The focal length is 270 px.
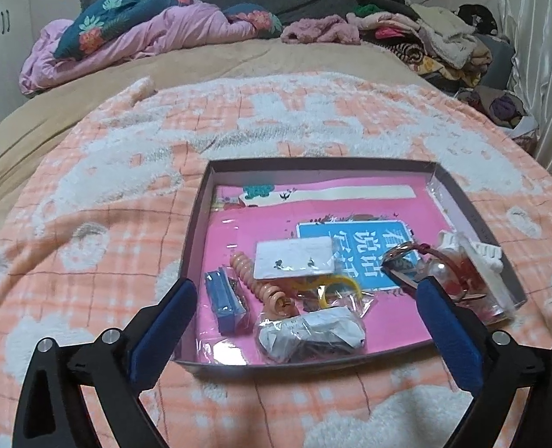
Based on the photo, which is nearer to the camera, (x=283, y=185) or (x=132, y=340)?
(x=132, y=340)

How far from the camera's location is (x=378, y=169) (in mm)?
326

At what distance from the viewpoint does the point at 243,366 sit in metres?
0.15

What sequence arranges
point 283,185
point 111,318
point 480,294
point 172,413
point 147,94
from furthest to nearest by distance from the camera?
1. point 147,94
2. point 283,185
3. point 111,318
4. point 480,294
5. point 172,413

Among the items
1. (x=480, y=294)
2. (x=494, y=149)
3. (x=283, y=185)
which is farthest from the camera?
(x=494, y=149)

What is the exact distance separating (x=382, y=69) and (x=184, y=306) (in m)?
1.02

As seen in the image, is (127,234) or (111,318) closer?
(111,318)

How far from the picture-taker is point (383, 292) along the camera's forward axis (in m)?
0.23

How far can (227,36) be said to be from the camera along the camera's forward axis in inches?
43.46

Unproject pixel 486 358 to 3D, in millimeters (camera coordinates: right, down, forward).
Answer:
(59, 41, 53)

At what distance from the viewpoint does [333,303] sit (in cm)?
21.5

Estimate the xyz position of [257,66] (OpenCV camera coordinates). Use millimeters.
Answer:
(-71, -503, 767)

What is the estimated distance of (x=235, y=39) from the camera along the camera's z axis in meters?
1.13

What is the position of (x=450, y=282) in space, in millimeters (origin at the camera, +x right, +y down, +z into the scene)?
(147, 53, 192)

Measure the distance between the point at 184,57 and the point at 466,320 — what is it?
1.23 metres

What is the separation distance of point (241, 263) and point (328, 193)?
0.481 ft

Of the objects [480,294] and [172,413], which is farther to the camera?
[480,294]

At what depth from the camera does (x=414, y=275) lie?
0.727 ft

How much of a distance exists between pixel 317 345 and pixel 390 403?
82 mm

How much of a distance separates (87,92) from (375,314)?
3.565 ft

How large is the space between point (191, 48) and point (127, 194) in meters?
1.16

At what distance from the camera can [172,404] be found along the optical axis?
160mm

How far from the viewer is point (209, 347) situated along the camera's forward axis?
0.637 ft
